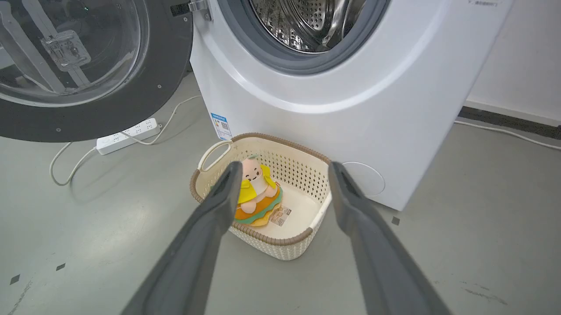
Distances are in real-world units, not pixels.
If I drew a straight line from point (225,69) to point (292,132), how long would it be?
8.8 inches
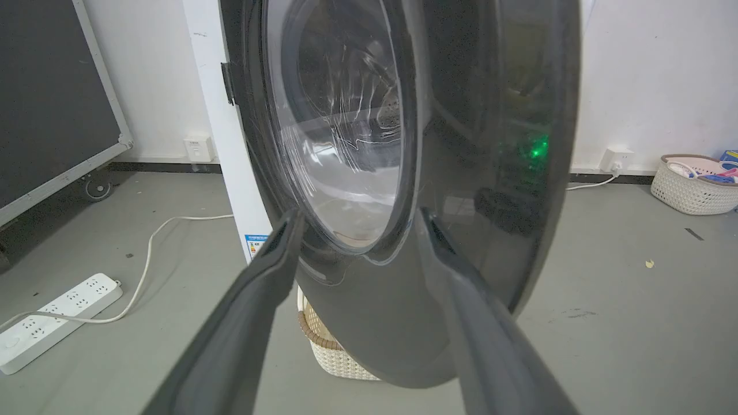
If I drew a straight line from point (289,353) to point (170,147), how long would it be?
39.2 inches
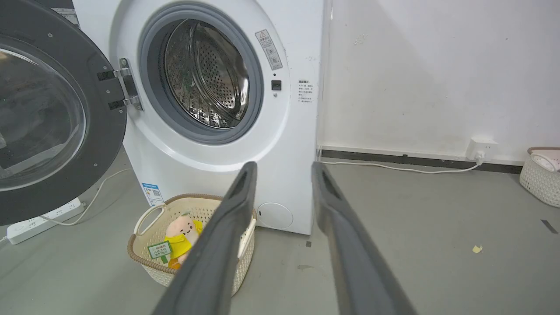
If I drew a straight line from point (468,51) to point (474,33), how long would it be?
2.4 inches
